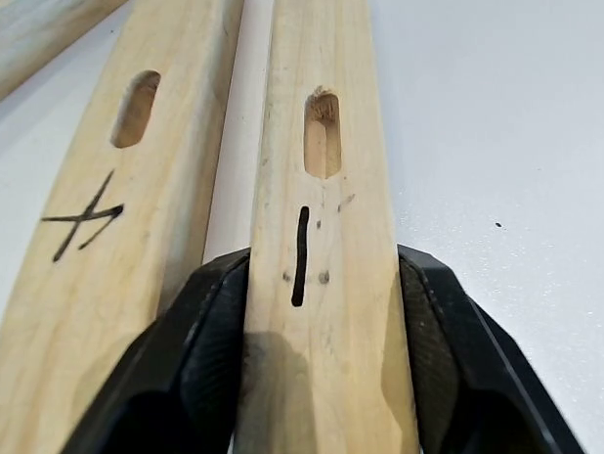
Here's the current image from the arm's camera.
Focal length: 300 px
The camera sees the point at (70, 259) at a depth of 9.3 centimetres.
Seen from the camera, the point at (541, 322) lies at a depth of 9.0 centimetres.
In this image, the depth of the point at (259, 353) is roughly 7.3 centimetres.
